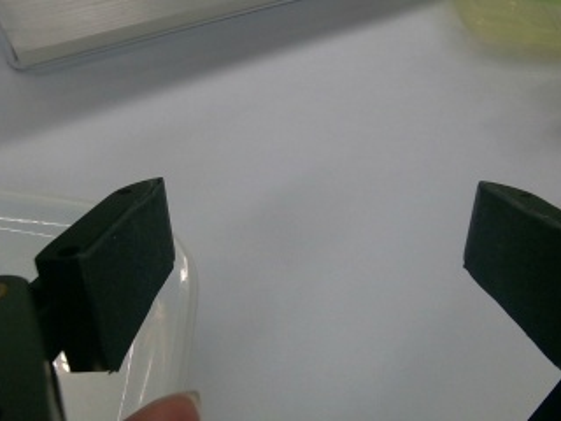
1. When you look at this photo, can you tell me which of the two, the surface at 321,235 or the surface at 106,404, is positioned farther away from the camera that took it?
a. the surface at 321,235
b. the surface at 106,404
a
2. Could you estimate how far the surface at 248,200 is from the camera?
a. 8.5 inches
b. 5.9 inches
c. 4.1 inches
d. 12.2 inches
a
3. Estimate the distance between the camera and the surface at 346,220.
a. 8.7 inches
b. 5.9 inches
a
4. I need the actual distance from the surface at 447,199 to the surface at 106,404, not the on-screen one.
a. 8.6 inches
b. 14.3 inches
a
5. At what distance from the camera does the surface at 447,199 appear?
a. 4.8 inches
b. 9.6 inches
b
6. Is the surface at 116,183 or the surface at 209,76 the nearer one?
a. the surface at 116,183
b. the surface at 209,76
a
